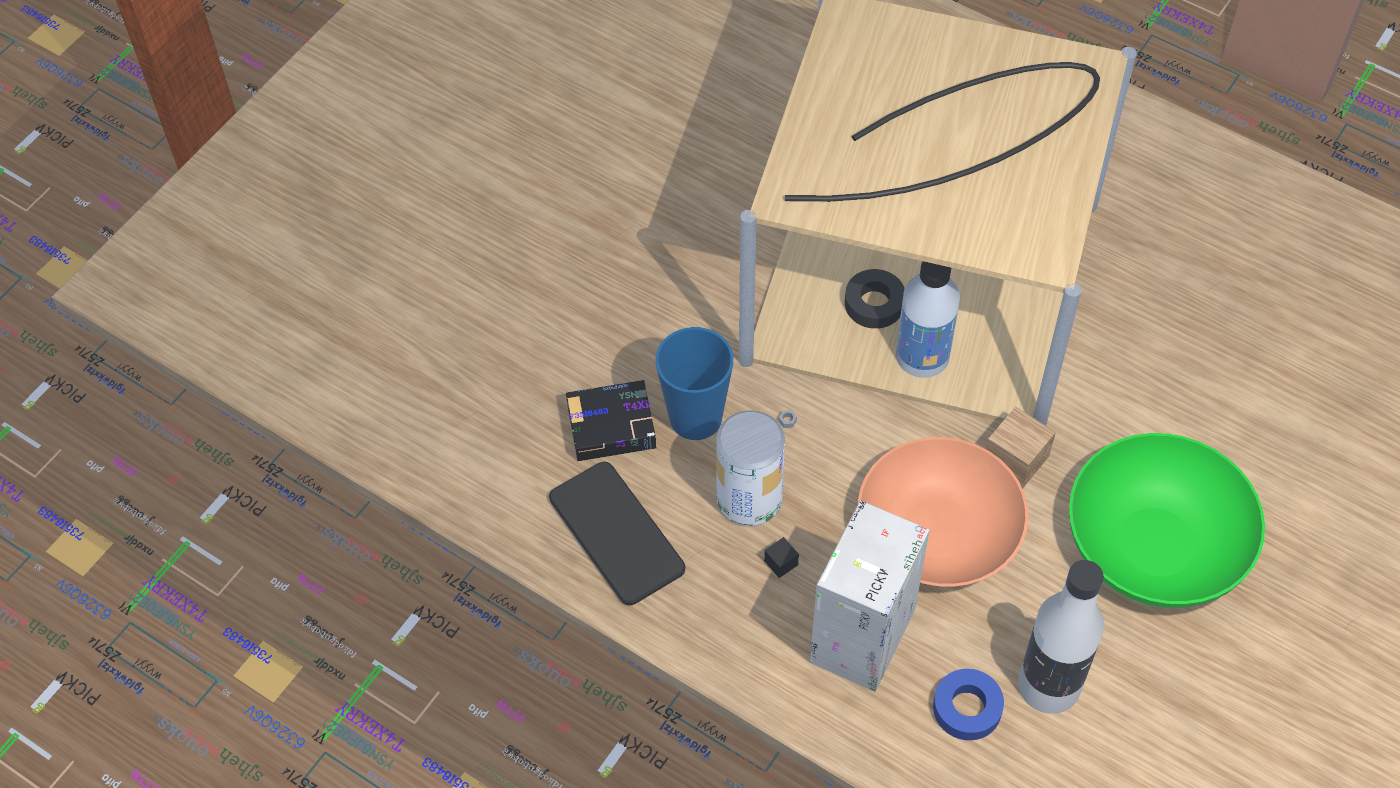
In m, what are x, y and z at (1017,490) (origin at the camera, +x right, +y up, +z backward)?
(0.314, -0.096, -2.003)

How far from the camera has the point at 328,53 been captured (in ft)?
7.756

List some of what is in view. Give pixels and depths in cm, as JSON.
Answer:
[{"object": "cup", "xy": [694, 370], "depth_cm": 207.2}, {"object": "box", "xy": [867, 595], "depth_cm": 179.9}]

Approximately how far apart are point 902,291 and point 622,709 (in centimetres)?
88.3

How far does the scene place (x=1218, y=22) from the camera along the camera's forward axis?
341.0 centimetres

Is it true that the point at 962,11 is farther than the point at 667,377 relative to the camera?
Yes

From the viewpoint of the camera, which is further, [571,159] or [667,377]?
[571,159]

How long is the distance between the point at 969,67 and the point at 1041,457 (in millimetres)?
397

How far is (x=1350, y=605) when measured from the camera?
1.975m

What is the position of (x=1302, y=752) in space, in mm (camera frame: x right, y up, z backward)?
(564, -336, -1896)

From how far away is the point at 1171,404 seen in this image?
6.886ft

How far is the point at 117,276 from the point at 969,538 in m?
0.959

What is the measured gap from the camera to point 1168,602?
6.287ft

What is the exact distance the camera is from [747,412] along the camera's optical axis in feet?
6.418

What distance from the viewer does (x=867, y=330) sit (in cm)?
214.1

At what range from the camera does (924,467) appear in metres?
2.043

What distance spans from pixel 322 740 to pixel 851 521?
1.171 metres
